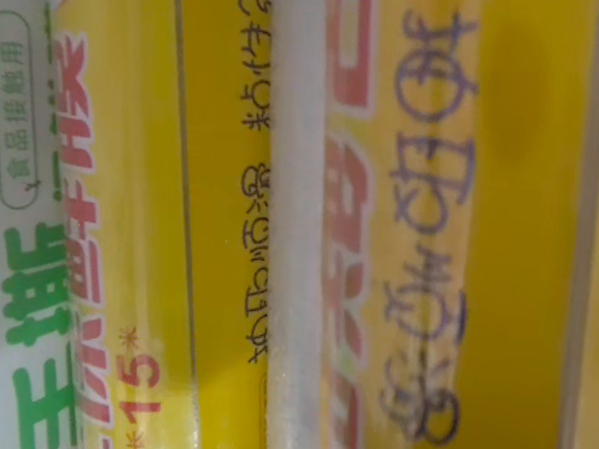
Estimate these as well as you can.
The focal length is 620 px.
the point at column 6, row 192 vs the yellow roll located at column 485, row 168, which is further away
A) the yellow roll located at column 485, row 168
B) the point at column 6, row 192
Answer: B)
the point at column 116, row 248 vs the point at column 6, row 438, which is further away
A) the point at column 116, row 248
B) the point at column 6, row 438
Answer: B)
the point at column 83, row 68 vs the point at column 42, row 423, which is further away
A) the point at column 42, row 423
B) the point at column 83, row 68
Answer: A)
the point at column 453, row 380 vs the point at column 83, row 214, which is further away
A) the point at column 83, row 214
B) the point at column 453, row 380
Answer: A)
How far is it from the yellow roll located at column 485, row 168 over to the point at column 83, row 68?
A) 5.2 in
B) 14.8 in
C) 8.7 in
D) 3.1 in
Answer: D)
